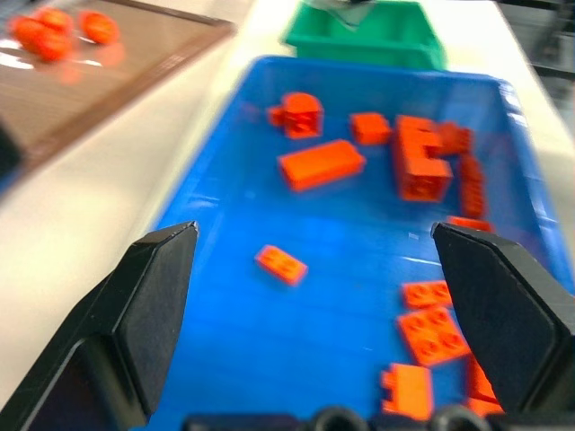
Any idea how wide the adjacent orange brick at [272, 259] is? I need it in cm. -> Around 1.7 cm, I'd say.
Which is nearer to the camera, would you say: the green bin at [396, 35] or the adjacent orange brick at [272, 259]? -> The adjacent orange brick is closer.
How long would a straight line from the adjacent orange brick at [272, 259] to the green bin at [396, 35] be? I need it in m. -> My estimate is 0.329 m.
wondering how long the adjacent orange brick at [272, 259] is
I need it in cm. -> Around 3.5 cm, longest side.
